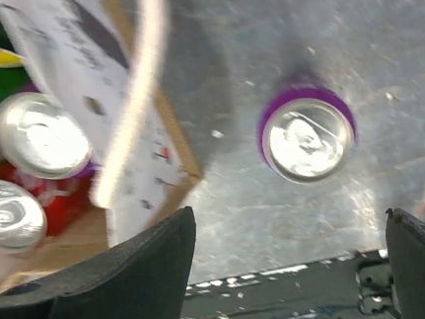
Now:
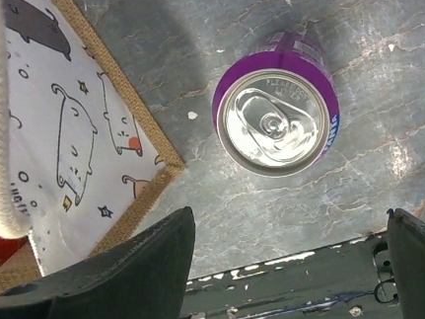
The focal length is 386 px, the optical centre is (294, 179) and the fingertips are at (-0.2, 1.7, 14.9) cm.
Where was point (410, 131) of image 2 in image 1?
[398, 166]
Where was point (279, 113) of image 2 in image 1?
[314, 133]
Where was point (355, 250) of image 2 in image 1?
[342, 266]
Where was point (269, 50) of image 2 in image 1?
[307, 86]
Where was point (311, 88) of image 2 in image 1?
[341, 117]
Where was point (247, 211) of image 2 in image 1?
[252, 223]
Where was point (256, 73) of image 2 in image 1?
[300, 101]
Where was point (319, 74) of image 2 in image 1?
[347, 108]
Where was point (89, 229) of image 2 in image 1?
[135, 217]
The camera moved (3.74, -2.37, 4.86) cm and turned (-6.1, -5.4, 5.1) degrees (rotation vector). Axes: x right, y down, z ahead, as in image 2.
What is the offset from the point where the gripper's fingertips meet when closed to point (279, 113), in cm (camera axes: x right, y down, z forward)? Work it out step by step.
Same point in image 1: (314, 133)
Lens distortion: small
Corrected for the turn = (314, 133) rotated by (6.1, 5.4, -5.1) degrees = (345, 87)
Disparity in x = 345 − 279 = 66 px
Pixels from centre = 345 − 294 = 51 px
Depth = (focal length × move right − pixels from centre × move ahead) / disparity = (386 × 3.74 − 51 × 4.86) / 66 = (1443.64 − 247.86) / 66 = 1195.78 / 66 = 18.1 cm
Right of the camera = (x − centre x) × depth / focal length = (279 − 294) × 18.1 / 386 = -0.7 cm
Down from the camera = (y − centre y) × depth / focal length = (113 − 179) × 18.1 / 386 = -3.1 cm
Offset = (right, down, depth) − fingertips = (-0.7, -3.1, 18.1) − (-0.2, 1.7, 14.9) = (-0.5, -4.8, 3.2) cm
Between the fingers? no
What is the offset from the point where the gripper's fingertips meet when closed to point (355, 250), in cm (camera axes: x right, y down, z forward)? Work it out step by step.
Same point in image 1: (342, 266)
Lens distortion: small
Corrected for the turn = (342, 266) rotated by (6.1, 5.4, -5.1) degrees = (384, 219)
Disparity in y = 219 − 250 = -31 px
Pixels from centre = 219 − 179 = 40 px
Depth = (focal length × move down − pixels from centre × move ahead) / disparity = (386 × (-2.37) − 40 × 4.86) / (-31) = (-914.82 − 194.4) / (-31) = -1109.22 / (-31) = 35.8 cm
Right of the camera = (x − centre x) × depth / focal length = (355 − 294) × 35.8 / 386 = 5.7 cm
Down from the camera = (y − centre y) × depth / focal length = (250 − 179) × 35.8 / 386 = 6.6 cm
Offset = (right, down, depth) − fingertips = (5.7, 6.6, 35.8) − (-0.2, 1.7, 14.9) = (5.9, 4.9, 20.9) cm
Between the fingers? no
